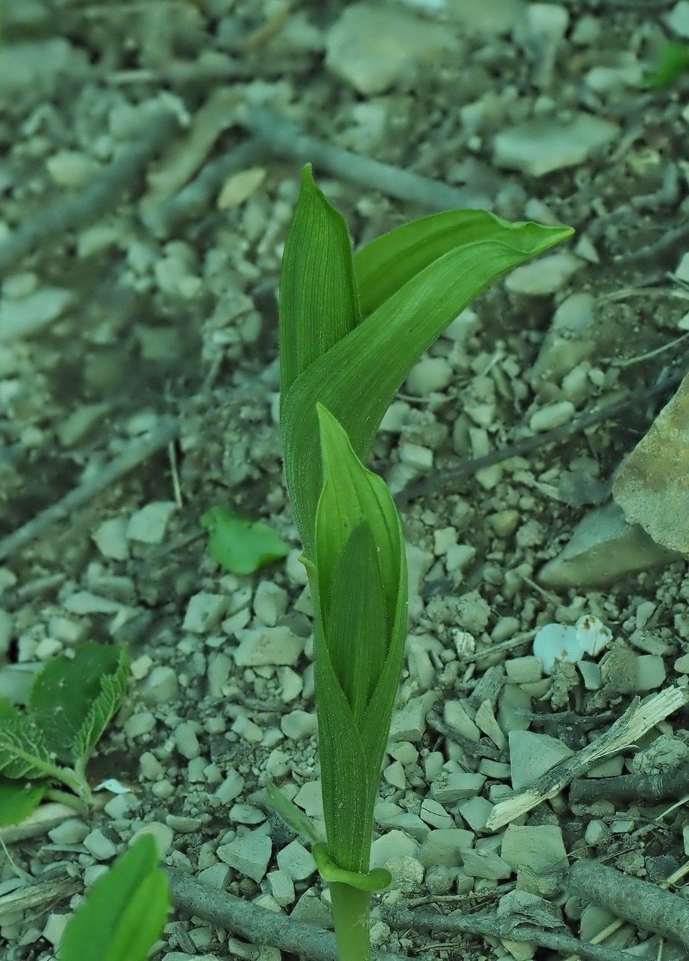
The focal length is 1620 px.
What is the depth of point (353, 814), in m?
0.345
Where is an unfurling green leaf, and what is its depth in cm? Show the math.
Position in the image: (356, 639)
Edges: (329, 412), (352, 870)
Size in pixels = sqrt((352 - 329)^2 + (870 - 412)^2) = 459 px
True size ≈ 9.3 cm
Depth = focal length * true size / size in pixels = 1620 * 9.3 / 459 = 32.8 cm
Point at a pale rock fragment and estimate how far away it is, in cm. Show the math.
Position in the image: (603, 552)
Edges: (539, 572), (669, 512)
Size in pixels = sqrt((669 - 539)^2 + (572 - 512)^2) = 143 px
True size ≈ 3.9 cm
Depth = focal length * true size / size in pixels = 1620 * 3.9 / 143 = 44.2 cm
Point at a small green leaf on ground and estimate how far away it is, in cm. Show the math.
Position in the image: (79, 698)
Edges: (51, 751), (107, 645)
Size in pixels = sqrt((107 - 51)^2 + (751 - 645)^2) = 120 px
True size ≈ 3.3 cm
Depth = focal length * true size / size in pixels = 1620 * 3.3 / 120 = 44.5 cm
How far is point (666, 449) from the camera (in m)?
0.424
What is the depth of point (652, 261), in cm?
49.6
